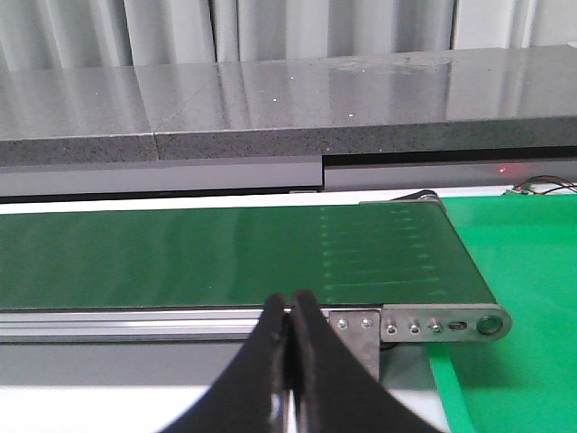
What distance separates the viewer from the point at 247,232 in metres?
0.388

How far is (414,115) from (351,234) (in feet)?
0.934

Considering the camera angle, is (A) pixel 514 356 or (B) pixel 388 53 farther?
(B) pixel 388 53

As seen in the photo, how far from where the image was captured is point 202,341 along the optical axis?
335 millimetres

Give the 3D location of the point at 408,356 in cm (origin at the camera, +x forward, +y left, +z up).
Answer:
(34.3, -9.5, -11.6)

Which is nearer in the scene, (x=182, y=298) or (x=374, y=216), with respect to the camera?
(x=182, y=298)

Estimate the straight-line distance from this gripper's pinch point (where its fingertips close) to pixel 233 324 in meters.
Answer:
0.195

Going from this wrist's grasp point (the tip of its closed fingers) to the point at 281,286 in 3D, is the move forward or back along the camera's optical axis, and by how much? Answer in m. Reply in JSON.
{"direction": "forward", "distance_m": 0.200}

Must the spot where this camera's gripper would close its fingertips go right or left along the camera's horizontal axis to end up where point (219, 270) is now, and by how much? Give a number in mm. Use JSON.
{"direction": "left", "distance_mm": 53}

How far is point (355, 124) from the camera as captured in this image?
1.878 ft

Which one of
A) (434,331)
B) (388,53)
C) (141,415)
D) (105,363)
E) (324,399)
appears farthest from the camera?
(388,53)

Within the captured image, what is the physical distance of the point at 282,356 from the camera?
0.084 meters

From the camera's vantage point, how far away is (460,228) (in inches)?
19.61

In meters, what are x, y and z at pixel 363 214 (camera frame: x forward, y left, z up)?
(0.406, -0.072, -0.008)

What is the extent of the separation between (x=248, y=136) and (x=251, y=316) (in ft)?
1.062

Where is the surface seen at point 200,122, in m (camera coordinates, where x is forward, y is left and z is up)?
(0.619, 0.118, 0.117)

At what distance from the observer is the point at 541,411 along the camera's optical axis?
11.45 inches

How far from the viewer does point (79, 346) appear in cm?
37.5

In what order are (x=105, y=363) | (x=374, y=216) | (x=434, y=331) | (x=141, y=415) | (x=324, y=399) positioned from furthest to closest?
(x=374, y=216) > (x=105, y=363) > (x=141, y=415) > (x=434, y=331) > (x=324, y=399)

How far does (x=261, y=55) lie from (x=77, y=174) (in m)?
0.644

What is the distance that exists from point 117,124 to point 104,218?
24.9 centimetres

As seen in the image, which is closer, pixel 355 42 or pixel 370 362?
pixel 370 362

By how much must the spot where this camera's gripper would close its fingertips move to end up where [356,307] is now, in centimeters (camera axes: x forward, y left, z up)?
(17.8, -4.4, -3.5)

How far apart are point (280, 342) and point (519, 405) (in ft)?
0.922

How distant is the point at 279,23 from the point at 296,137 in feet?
2.135

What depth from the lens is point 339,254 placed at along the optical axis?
13.73 inches

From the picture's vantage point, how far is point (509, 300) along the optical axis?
38.7 cm
